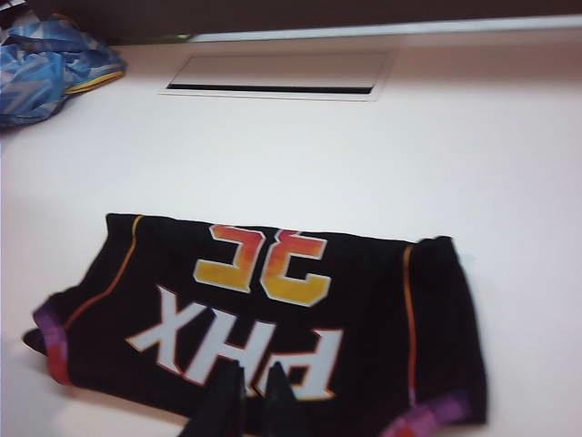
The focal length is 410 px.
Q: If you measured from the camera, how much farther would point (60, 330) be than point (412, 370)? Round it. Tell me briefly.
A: 4 inches farther.
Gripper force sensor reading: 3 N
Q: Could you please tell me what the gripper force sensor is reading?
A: The gripper force sensor is reading 3 N.
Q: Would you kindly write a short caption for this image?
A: A black PHX sports jersey laid out on a white table.
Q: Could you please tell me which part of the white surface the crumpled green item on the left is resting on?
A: The crumpled item on the left is actually blue, and it rests at the far left corner of the white surface.
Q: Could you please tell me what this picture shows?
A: A black garment with white letters and orange-yellow numerals lies upside down on a white surface, with a crumpled blue item in the far left corner and the gripper visible at the bottom edge.
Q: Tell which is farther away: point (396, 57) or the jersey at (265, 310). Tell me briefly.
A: Point (396, 57) is further.
